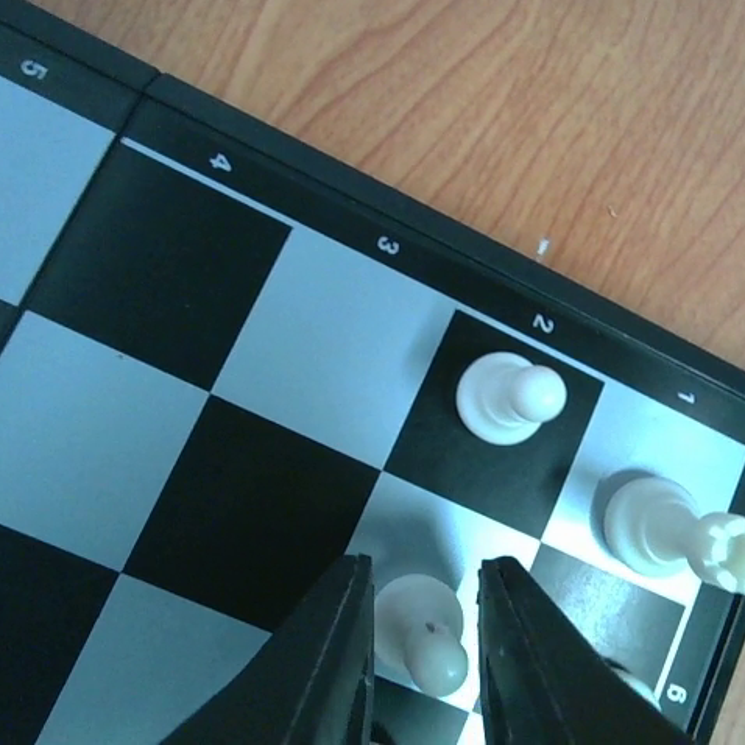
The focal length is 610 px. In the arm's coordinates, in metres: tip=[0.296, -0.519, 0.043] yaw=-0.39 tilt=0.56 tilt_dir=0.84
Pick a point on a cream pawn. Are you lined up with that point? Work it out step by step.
Cream pawn: pixel (427, 628)
Spot straight below the gripper: (427, 595)
Error right in the picture ~ -0.001 m
Error up in the picture ~ -0.004 m
Picture right, in the arm's axes = (cos(yaw), sin(yaw)) = (cos(-0.39), sin(-0.39)) = (0.925, -0.380)
Picture up, in the arm's axes = (-sin(yaw), cos(yaw)) = (0.380, 0.925)
Move = error right * picture right + error up * picture up = -0.001 * (0.925, -0.380) + (-0.004) * (0.380, 0.925) = (-0.002, -0.003) m
Goal = tip + move = (0.296, -0.519) + (-0.002, -0.003) = (0.294, -0.522) m
Distance to move = sqrt((-0.002)**2 + (-0.003)**2) = 0.004 m
Lined up (within 0.02 m)? 0.004 < 0.02, so yes
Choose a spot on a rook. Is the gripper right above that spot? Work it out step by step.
Rook: pixel (650, 522)
Spot straight below the gripper: (427, 595)
Error right in the picture ~ 0.039 m
Error up in the picture ~ 0.010 m
Picture right, in the arm's axes = (cos(yaw), sin(yaw)) = (cos(-0.39), sin(-0.39)) = (0.925, -0.380)
Picture up, in the arm's axes = (-sin(yaw), cos(yaw)) = (0.380, 0.925)
Move = error right * picture right + error up * picture up = 0.039 * (0.925, -0.380) + 0.010 * (0.380, 0.925) = (0.040, -0.006) m
Goal = tip + move = (0.296, -0.519) + (0.040, -0.006) = (0.336, -0.525) m
Distance to move = sqrt(0.040**2 + (-0.006)**2) = 0.040 m
Lined up (within 0.02 m)? 0.040 >= 0.02, so no
